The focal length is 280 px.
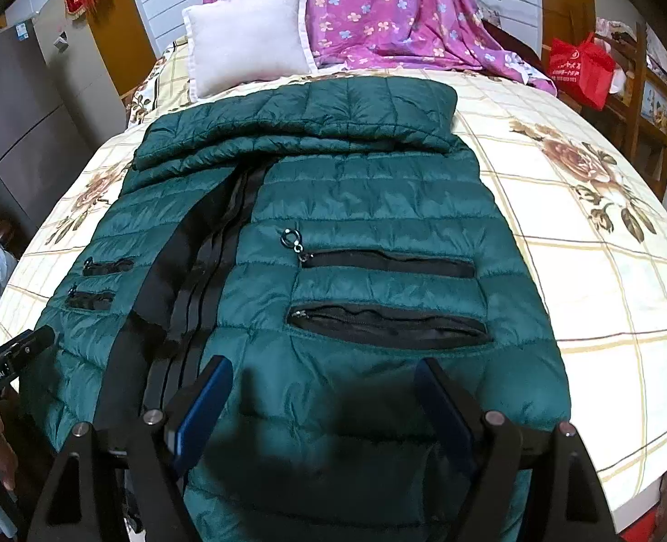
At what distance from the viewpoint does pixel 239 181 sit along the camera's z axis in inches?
9.30

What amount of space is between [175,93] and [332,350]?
3.581 ft

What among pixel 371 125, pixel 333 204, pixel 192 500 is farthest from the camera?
pixel 371 125

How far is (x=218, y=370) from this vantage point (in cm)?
9.5

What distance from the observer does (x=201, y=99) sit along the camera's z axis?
0.704 m

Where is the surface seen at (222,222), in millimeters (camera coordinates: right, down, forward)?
(-88, -39, 208)

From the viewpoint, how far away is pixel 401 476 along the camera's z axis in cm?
9.2

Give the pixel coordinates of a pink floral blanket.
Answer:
(380, 20)

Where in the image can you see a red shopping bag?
(580, 70)

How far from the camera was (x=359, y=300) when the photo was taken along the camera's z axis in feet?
0.499

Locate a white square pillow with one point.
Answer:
[248,38]

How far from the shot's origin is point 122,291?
173 mm

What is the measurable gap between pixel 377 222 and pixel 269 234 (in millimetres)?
74

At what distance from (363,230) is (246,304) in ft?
0.288

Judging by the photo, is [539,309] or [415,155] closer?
[539,309]

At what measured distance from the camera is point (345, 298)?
0.504ft

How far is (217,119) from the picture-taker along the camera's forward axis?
0.818ft

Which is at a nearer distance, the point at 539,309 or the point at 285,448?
the point at 285,448

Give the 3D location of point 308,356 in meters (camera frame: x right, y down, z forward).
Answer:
(-0.012, 0.042, 0.132)

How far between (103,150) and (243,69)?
490 millimetres
